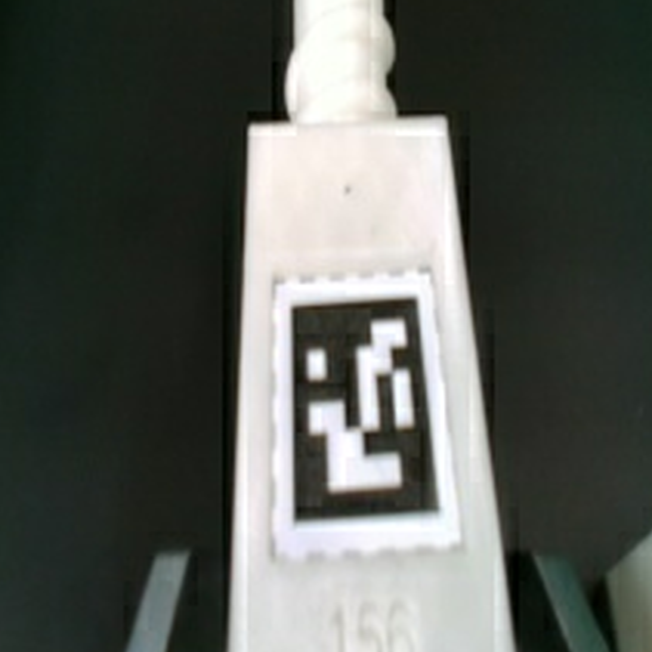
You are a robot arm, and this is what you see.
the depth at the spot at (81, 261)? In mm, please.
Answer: 123 millimetres, roughly.
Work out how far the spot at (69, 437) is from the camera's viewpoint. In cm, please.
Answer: 10.9 centimetres.
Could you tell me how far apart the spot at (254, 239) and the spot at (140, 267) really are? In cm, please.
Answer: I get 6.4 centimetres.
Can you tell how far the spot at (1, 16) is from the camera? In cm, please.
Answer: 14.6 centimetres from the camera.
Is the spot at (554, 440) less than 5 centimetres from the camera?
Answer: no
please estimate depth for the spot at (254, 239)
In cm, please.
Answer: Looks like 7.1 centimetres.
